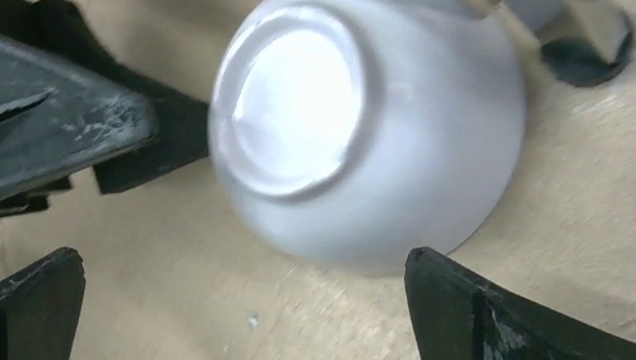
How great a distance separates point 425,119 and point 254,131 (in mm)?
49

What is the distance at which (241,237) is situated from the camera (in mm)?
245

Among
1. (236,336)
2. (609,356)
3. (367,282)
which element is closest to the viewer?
(609,356)

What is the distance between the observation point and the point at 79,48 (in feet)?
0.845

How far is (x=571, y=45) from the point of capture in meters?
0.159

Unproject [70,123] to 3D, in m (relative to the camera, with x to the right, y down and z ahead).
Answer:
(-0.072, -0.016, 0.157)

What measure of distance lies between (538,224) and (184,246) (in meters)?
0.158

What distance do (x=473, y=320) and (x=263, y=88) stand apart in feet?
0.296

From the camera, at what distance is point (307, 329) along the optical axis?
0.223m

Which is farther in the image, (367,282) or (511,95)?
(367,282)

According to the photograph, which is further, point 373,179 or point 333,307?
point 333,307

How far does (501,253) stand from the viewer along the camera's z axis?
0.605 feet

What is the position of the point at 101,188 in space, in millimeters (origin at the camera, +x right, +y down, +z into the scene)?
(-104, 4, 260)

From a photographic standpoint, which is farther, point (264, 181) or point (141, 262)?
point (141, 262)

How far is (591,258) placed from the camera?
17.0 cm

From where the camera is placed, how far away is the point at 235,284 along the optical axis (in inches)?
9.67

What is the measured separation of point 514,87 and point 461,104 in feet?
0.084

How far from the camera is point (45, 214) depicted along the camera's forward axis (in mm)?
339

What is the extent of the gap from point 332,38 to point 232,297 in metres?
0.135

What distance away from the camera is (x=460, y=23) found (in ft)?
0.541

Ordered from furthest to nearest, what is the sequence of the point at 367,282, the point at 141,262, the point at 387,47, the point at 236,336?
the point at 141,262 > the point at 236,336 > the point at 367,282 > the point at 387,47

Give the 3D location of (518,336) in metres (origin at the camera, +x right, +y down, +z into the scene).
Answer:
(0.031, 0.025, 0.093)

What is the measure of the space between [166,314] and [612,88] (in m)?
0.208
